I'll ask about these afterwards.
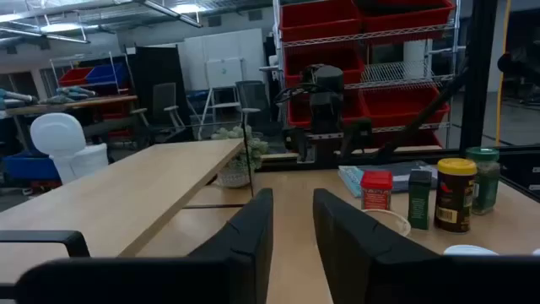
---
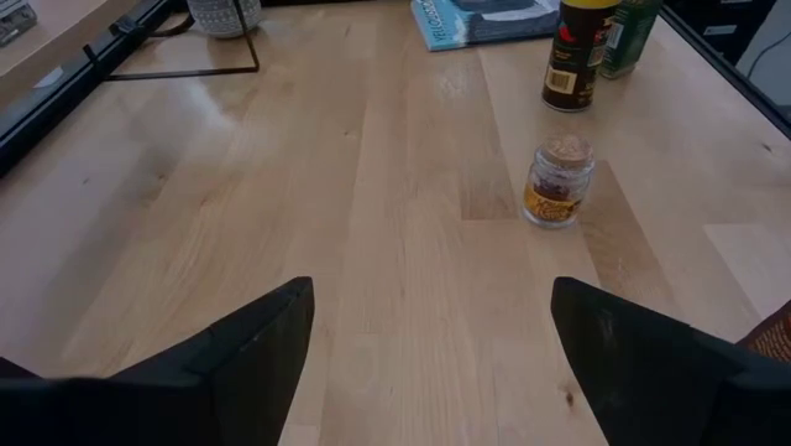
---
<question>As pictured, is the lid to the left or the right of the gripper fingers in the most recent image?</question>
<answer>right</answer>
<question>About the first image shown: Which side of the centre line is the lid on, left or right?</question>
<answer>right</answer>
